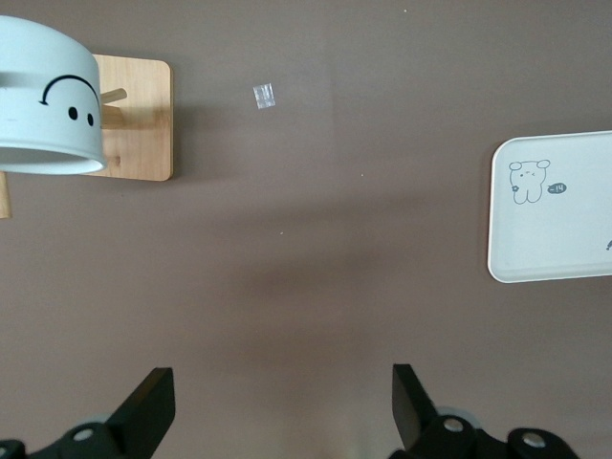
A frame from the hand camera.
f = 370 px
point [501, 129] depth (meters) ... 0.522
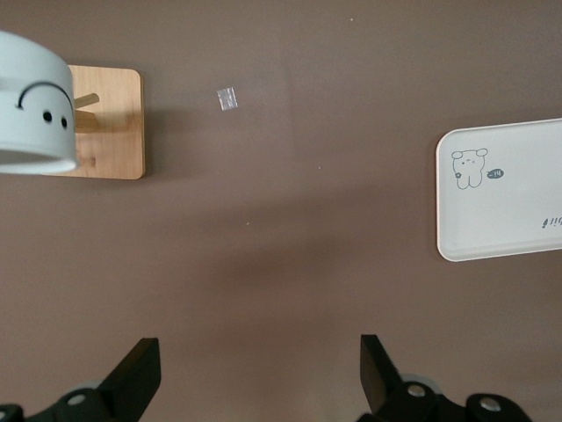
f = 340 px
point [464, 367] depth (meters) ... 0.628
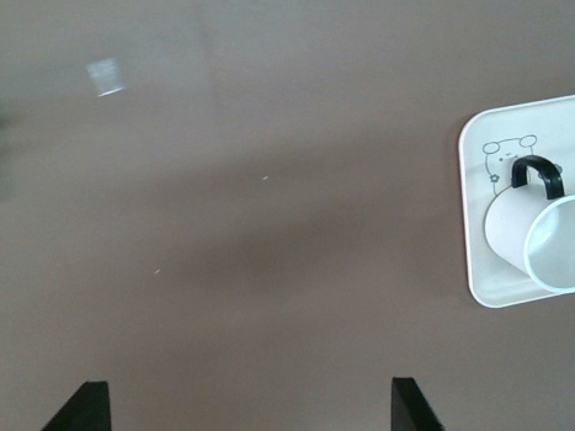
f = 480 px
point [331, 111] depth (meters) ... 0.469
